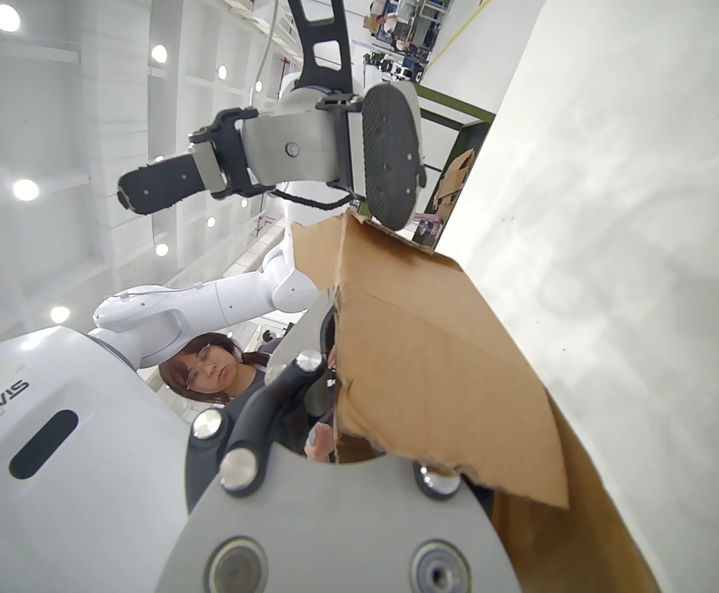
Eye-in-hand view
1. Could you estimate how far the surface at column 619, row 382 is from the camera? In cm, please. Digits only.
17.8
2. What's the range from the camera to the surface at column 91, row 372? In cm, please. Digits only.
29.1
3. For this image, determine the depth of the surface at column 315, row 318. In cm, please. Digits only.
10.2
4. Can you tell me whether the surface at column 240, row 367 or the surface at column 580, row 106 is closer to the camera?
surface at column 580, row 106
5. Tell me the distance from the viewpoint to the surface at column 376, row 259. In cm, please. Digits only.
10.3
